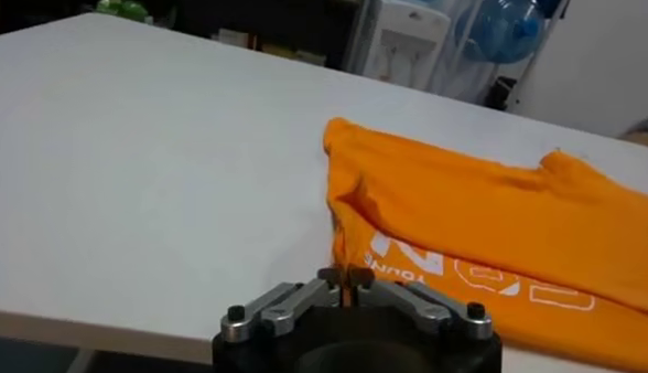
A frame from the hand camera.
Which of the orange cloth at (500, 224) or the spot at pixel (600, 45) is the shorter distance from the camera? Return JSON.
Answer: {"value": "orange cloth at (500, 224)"}
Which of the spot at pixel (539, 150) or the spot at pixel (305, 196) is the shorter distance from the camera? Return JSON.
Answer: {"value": "spot at pixel (305, 196)"}
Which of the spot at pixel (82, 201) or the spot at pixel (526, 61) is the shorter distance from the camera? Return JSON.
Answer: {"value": "spot at pixel (82, 201)"}
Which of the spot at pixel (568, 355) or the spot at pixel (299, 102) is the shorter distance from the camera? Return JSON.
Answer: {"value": "spot at pixel (568, 355)"}
